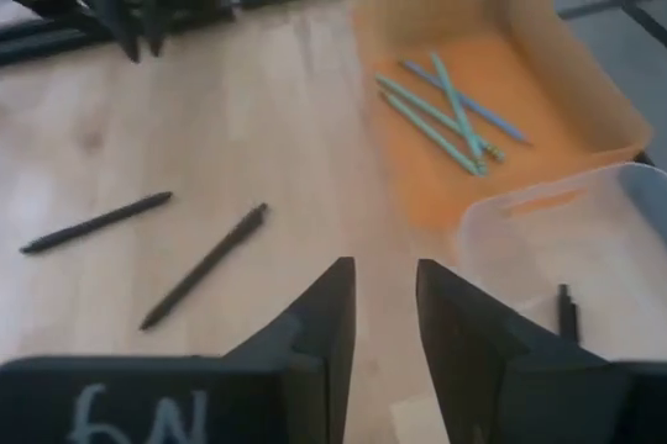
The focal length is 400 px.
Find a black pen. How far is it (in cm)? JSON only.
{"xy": [251, 222], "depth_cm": 36.9}
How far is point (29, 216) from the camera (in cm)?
40.9
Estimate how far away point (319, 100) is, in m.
0.456
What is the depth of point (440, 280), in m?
0.093
